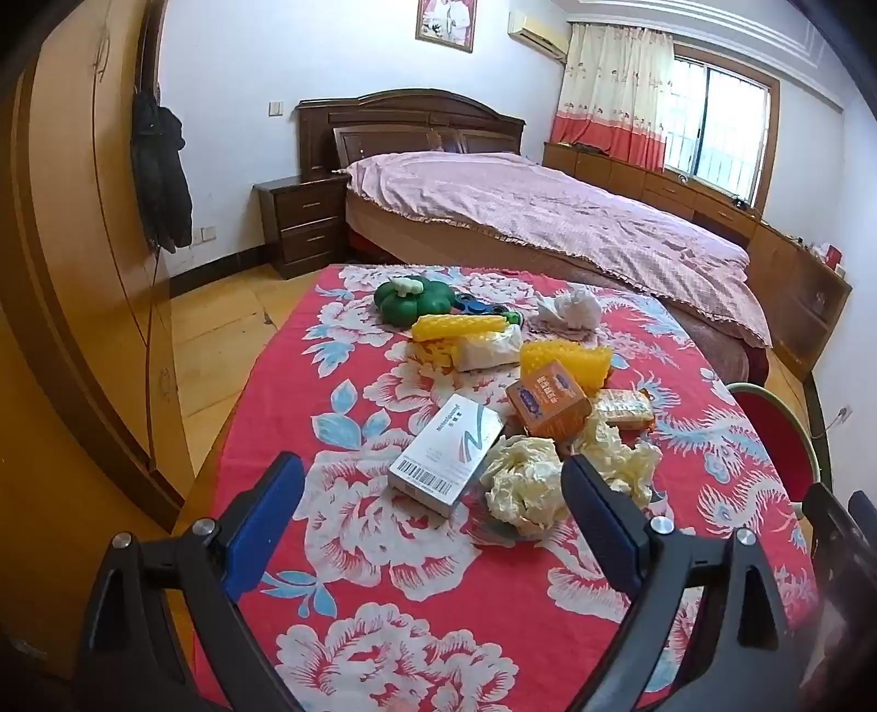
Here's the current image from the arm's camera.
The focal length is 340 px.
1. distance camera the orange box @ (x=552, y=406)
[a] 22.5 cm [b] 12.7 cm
[a] 22.5 cm
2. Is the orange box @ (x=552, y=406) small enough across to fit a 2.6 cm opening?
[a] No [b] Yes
[a] No
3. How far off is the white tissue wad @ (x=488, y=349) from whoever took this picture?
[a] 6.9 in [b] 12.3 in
[b] 12.3 in
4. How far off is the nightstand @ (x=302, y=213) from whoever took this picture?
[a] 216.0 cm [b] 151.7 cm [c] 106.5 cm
[b] 151.7 cm
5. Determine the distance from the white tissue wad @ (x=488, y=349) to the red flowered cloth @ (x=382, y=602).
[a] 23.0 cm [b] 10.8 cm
[a] 23.0 cm
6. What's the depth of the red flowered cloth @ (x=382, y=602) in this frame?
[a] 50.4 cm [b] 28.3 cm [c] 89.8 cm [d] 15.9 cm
[d] 15.9 cm
